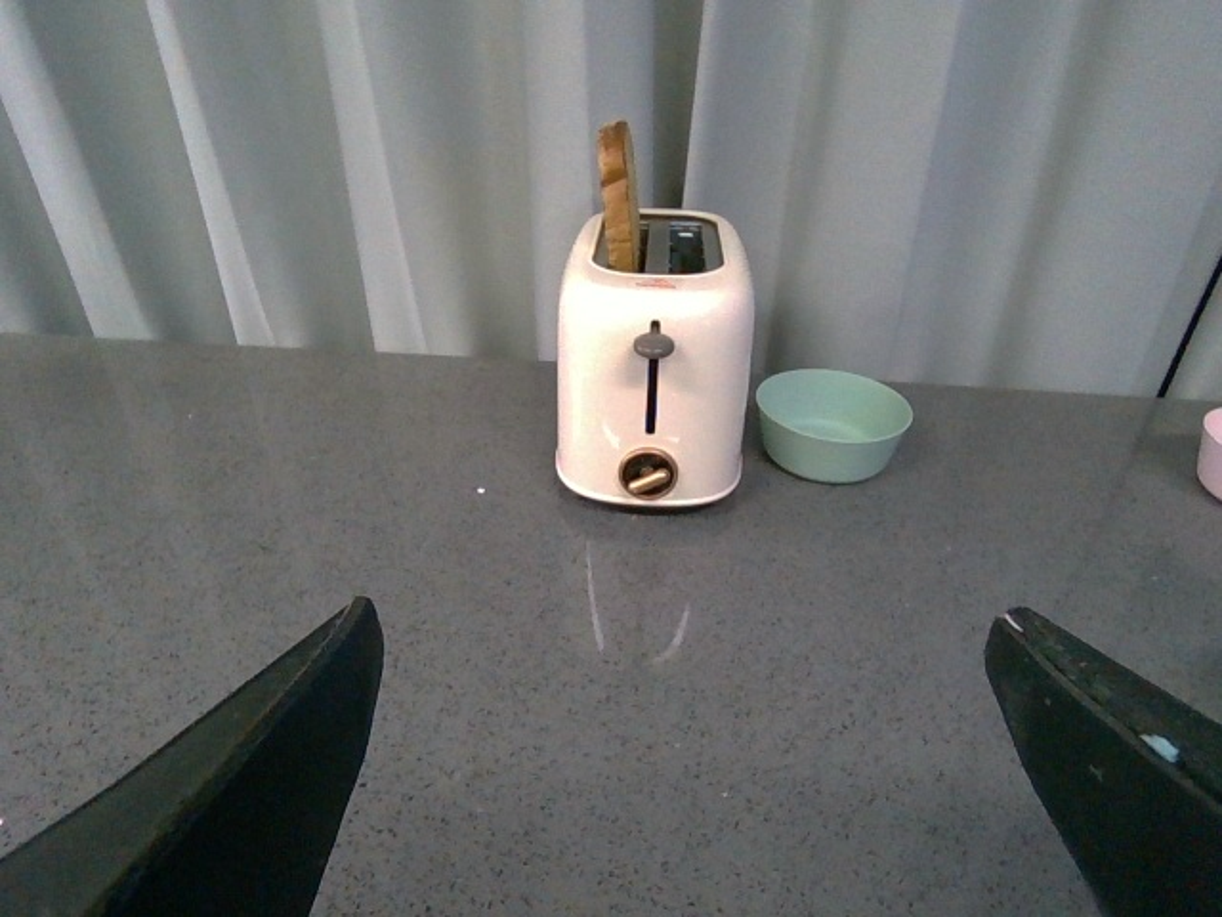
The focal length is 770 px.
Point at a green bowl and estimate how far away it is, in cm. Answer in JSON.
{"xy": [825, 415], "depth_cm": 65.6}
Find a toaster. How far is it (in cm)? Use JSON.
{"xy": [652, 342], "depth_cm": 44.3}
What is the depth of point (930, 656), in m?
0.43
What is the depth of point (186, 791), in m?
0.07
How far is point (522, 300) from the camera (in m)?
0.75
